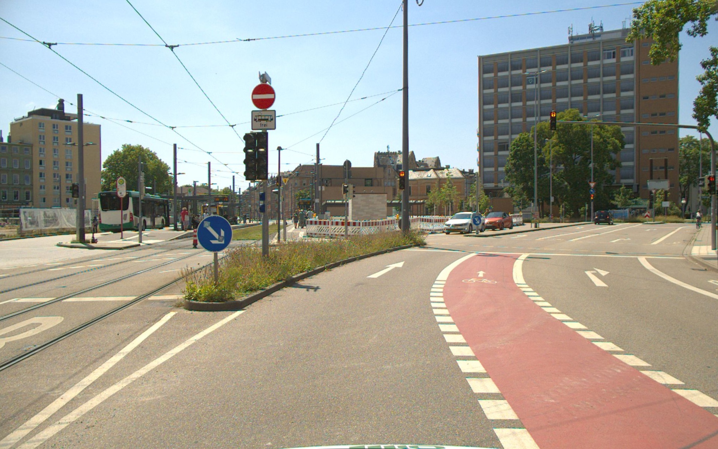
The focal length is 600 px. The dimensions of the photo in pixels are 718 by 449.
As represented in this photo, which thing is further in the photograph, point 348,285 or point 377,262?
point 377,262

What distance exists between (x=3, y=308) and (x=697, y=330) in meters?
10.7

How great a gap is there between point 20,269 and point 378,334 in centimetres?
1447

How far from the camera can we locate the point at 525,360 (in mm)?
6524

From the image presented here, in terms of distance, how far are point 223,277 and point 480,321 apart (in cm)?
529

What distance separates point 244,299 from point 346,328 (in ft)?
8.34

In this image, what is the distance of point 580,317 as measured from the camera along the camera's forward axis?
937cm

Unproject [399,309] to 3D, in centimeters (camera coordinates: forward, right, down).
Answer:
(992, 57, 139)

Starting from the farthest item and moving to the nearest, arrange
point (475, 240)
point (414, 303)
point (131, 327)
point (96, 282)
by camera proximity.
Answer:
1. point (475, 240)
2. point (96, 282)
3. point (414, 303)
4. point (131, 327)

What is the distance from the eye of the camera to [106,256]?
23.7 m

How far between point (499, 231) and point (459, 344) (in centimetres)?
3565

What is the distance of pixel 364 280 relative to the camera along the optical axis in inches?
554

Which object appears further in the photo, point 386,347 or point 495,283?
point 495,283

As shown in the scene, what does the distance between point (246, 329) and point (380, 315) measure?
219 cm

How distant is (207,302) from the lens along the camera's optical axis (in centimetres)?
965

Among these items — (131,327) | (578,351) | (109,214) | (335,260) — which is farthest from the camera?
(109,214)

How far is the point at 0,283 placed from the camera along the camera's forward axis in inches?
558

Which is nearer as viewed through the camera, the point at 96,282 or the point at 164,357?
the point at 164,357

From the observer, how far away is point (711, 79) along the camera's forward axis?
2153cm

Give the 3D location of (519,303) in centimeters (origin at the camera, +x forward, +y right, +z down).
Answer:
(1070, 274, 139)

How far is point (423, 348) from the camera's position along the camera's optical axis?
717cm

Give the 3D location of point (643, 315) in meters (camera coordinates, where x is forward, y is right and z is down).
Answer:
(9.67, 4.45, 1.45)

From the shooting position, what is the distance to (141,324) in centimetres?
850
